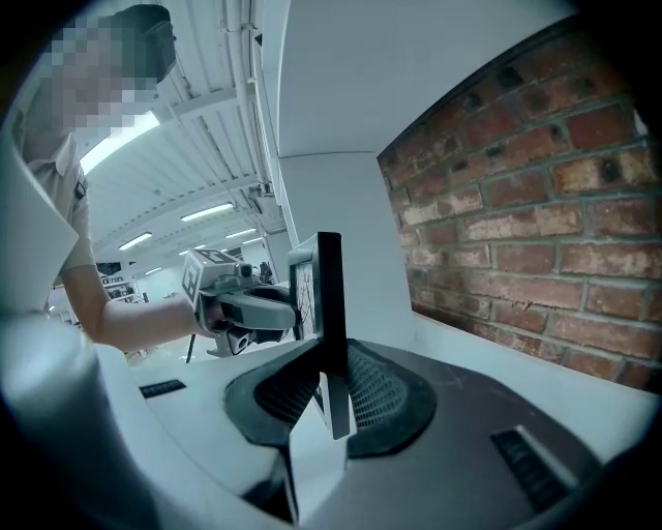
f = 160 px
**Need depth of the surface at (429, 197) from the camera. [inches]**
13 inches

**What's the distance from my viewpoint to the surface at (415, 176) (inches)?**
14 inches

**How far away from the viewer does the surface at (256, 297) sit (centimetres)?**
17 centimetres

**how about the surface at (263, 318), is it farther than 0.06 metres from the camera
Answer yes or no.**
yes

